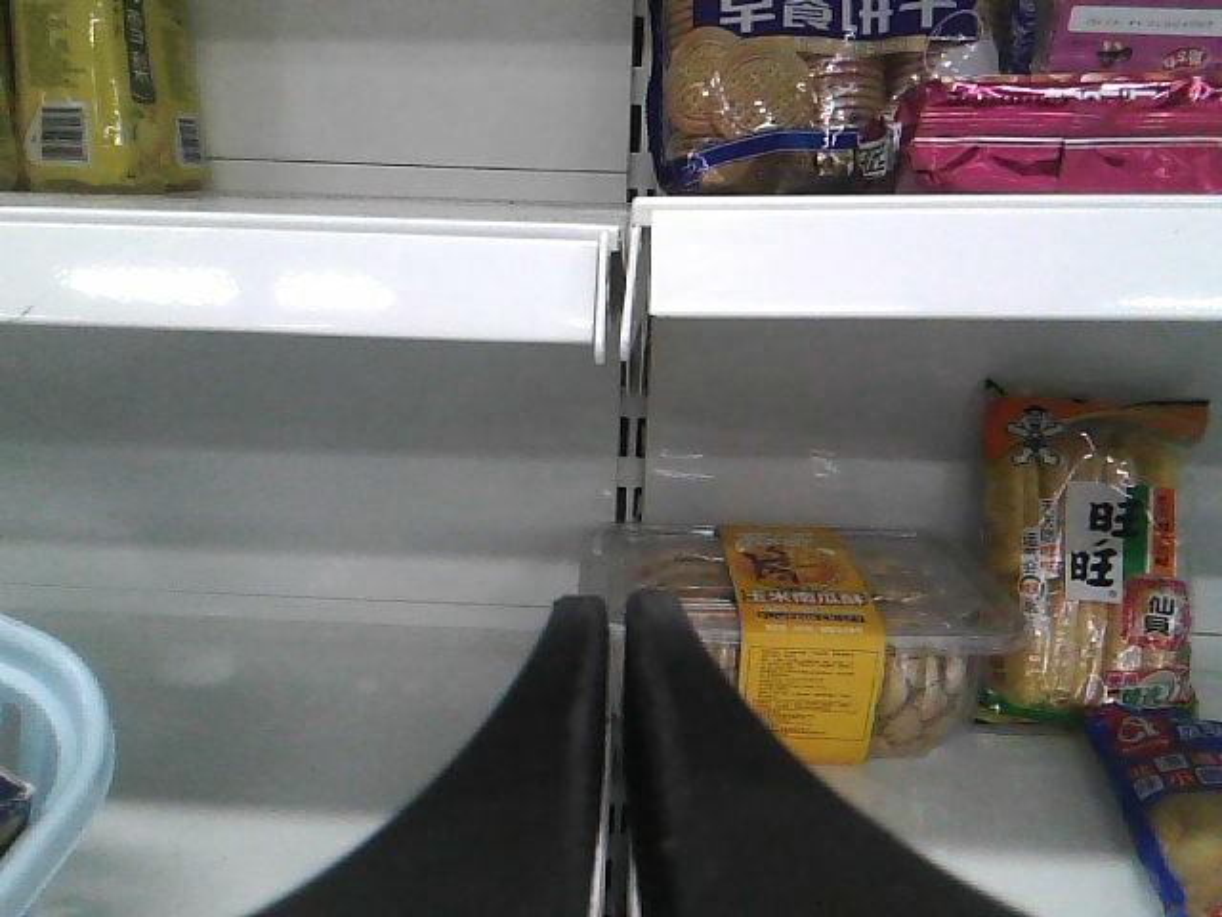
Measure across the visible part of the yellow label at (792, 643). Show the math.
True size ≈ 7.3 cm
Endpoints: (740, 650), (884, 632)
Size in pixels = √((884 − 740)² + (650 − 632)²) = 145 px
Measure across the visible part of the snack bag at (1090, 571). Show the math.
True size ≈ 18.0 cm
Endpoints: (1086, 708), (1096, 404)
Size in pixels = √((1096 − 1086)² + (708 − 404)²) = 304 px
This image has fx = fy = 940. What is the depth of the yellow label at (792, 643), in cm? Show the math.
Distance from the camera = focal length × true size ÷ size in pixels = 940 × 7.3 ÷ 145 = 47.3 cm
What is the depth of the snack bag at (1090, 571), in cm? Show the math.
Distance from the camera = focal length × true size ÷ size in pixels = 940 × 18.0 ÷ 304 = 55.7 cm
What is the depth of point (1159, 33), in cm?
37.8
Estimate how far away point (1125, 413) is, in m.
0.575
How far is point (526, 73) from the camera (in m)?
0.579
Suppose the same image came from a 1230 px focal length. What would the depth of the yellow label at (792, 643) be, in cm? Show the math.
Distance from the camera = focal length × true size ÷ size in pixels = 1230 × 7.3 ÷ 145 = 61.9 cm
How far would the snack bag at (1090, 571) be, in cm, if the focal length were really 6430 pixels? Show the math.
Distance from the camera = focal length × true size ÷ size in pixels = 6430 × 18.0 ÷ 304 = 380.7 cm
